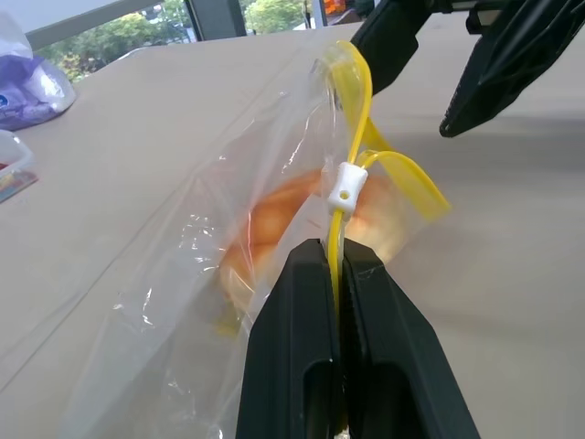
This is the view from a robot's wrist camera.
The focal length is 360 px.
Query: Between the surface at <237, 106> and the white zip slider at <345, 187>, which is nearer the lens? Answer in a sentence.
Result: For the white zip slider at <345, 187> versus the surface at <237, 106>, closer to the camera is the white zip slider at <345, 187>.
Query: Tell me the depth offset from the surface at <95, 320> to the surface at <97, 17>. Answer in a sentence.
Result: From the viewpoint, the surface at <97, 17> is farther than the surface at <95, 320> by approximately 54.7 cm.
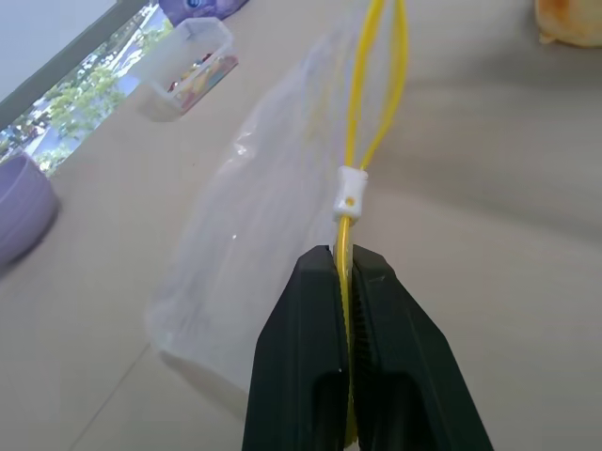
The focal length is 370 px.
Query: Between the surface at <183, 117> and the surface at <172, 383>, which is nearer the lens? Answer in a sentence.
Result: For the surface at <172, 383> versus the surface at <183, 117>, closer to the camera is the surface at <172, 383>.
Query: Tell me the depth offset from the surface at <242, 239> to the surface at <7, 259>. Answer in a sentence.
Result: From the viewpoint, the surface at <7, 259> is farther than the surface at <242, 239> by approximately 13.5 cm.
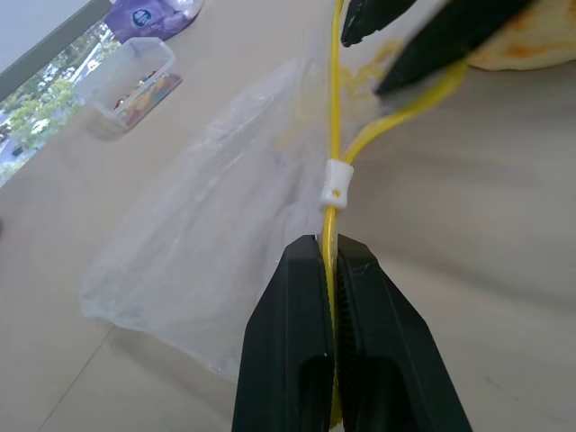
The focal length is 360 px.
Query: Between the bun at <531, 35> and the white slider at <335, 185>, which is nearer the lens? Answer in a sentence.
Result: For the white slider at <335, 185> versus the bun at <531, 35>, closer to the camera is the white slider.
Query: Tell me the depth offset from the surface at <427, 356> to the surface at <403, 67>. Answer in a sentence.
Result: From the viewpoint, the surface at <403, 67> is farther than the surface at <427, 356> by approximately 5.1 cm.
